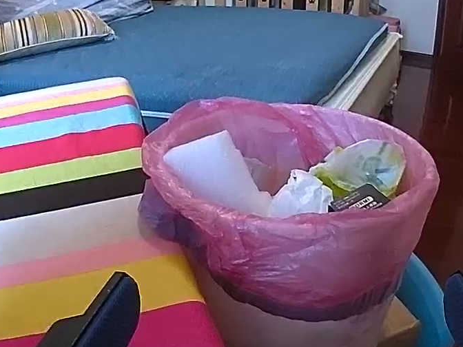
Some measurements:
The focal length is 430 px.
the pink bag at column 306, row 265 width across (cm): 21.3
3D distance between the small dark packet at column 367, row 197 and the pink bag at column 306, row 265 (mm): 76
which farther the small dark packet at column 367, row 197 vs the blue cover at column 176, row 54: blue cover
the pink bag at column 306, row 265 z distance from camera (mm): 254
